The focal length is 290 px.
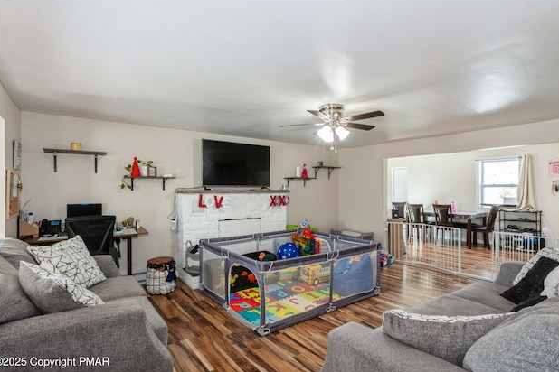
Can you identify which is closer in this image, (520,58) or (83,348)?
(83,348)

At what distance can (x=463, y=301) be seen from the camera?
236cm

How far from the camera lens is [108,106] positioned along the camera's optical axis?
3.29m

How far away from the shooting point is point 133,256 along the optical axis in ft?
13.9

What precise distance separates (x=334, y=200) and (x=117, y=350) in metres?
5.62

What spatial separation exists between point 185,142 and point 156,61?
104 inches

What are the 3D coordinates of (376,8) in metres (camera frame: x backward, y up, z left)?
(-1.48, 0.89, -0.49)

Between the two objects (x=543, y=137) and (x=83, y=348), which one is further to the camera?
(x=543, y=137)

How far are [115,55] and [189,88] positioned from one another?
0.74 meters

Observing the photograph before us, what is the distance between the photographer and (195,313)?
3.21m

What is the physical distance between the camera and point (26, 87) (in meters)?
2.70

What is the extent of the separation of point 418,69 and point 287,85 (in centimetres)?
105

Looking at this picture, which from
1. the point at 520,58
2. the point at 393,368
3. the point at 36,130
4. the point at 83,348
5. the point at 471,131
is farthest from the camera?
the point at 471,131

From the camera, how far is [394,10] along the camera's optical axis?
4.90 feet

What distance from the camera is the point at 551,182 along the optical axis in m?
6.02

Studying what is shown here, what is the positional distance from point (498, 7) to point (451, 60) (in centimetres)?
61

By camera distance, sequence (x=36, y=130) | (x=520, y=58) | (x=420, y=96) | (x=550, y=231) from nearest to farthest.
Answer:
(x=520, y=58)
(x=420, y=96)
(x=36, y=130)
(x=550, y=231)

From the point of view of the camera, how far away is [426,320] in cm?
130

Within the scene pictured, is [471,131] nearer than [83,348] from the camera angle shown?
No

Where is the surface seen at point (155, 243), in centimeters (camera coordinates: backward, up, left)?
(-442, -86, 185)

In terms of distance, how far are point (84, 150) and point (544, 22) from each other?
4.67m

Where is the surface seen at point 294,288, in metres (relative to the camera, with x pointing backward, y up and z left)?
(-3.66, -1.28, -0.19)

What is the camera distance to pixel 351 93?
2.76 m
